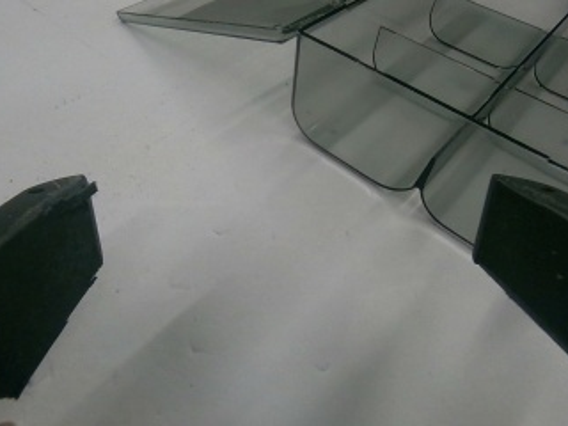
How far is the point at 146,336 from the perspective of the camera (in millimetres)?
108

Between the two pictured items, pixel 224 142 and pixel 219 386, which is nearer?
pixel 219 386

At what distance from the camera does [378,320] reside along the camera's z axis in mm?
119

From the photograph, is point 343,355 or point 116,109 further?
point 116,109

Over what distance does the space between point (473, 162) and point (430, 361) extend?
0.202 feet

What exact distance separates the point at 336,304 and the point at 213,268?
0.133 ft

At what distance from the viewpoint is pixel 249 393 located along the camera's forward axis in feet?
0.335

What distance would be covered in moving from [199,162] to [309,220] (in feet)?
0.163

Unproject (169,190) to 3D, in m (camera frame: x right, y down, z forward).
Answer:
(-0.043, -0.008, 0.141)

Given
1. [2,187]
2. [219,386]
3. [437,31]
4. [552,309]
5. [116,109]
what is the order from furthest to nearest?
[437,31], [116,109], [2,187], [219,386], [552,309]

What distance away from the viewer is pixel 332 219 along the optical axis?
141mm

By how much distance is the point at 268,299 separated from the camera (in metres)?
0.119

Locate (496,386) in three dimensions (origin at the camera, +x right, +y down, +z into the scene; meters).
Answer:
(0.060, 0.049, 0.111)

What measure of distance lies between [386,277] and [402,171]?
0.040 m

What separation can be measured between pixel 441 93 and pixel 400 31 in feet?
0.135

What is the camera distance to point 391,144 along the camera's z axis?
0.136 metres

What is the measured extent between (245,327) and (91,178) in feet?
0.269

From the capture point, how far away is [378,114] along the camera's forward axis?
13.1cm

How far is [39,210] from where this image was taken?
5.9cm

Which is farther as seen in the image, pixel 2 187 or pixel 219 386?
pixel 2 187

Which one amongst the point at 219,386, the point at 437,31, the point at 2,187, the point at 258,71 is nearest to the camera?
the point at 219,386

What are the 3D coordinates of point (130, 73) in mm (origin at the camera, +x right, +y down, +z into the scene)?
(-74, -67, 181)

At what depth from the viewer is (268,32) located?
0.473 ft
